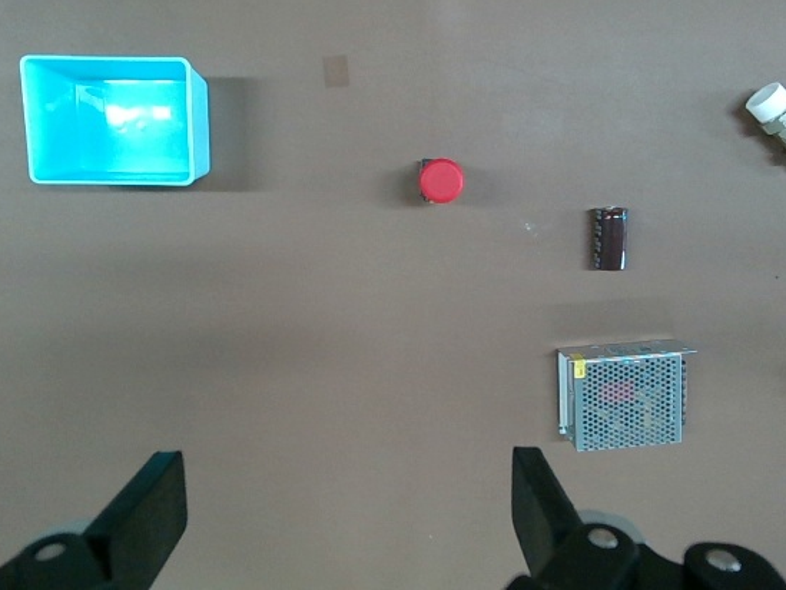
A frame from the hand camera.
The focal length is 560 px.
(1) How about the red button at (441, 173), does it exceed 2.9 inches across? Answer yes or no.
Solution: no
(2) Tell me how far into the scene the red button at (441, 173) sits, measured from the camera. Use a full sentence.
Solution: From the lens, the red button at (441, 173) is about 18.9 inches away.
